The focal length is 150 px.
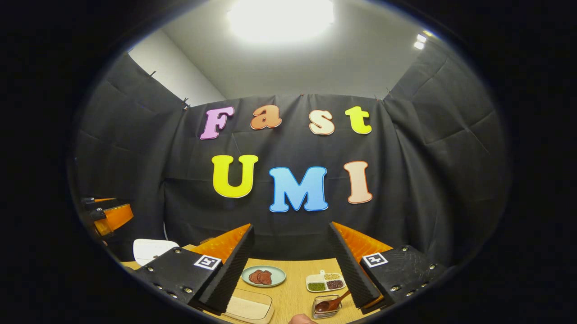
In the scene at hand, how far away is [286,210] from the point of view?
822 mm

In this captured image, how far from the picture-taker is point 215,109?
3.430 feet

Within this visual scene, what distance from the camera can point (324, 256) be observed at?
71.0 cm

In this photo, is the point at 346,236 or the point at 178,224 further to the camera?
the point at 178,224

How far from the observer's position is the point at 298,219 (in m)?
0.804

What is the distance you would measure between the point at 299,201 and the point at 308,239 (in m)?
0.276

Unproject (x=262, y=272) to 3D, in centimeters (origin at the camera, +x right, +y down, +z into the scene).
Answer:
(-13.5, 59.2, 49.8)

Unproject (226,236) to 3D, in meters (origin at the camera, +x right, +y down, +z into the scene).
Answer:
(-0.058, 0.076, 0.109)

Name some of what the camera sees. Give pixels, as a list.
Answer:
- pale flat tray (248, 308)
- small glass holder (321, 311)
- wooden table (293, 292)

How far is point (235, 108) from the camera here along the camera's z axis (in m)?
1.054

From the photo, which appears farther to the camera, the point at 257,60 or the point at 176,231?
the point at 257,60

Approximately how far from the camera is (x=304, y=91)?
232.4cm

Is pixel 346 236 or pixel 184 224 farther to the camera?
pixel 184 224

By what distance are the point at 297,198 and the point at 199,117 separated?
109.4 centimetres

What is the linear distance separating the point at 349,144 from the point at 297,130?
0.382 metres

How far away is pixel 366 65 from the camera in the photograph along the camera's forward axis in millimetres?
1439

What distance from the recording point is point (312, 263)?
0.612m

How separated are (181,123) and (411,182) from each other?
6.046ft
